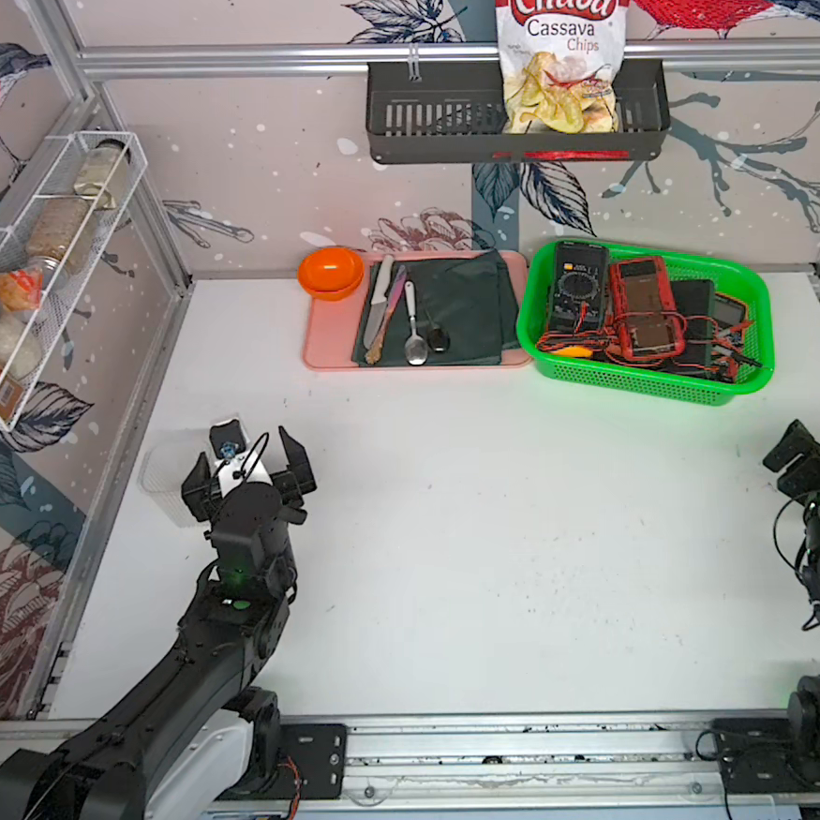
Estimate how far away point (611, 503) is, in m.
0.945
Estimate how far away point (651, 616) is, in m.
0.855
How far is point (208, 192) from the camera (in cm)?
116.6
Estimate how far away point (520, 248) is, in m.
1.255
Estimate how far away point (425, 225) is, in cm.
122.5
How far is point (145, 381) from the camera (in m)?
1.150
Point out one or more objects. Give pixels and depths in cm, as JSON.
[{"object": "orange bowl", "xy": [326, 274], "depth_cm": 117.9}, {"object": "dark green cloth", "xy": [469, 296], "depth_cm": 118.3}, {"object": "chuba cassava chips bag", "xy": [559, 9], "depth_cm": 82.8}, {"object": "gold-handled knife", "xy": [379, 310], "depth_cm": 117.3}]
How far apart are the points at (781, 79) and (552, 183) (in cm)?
37.8
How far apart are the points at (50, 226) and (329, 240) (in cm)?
50.2
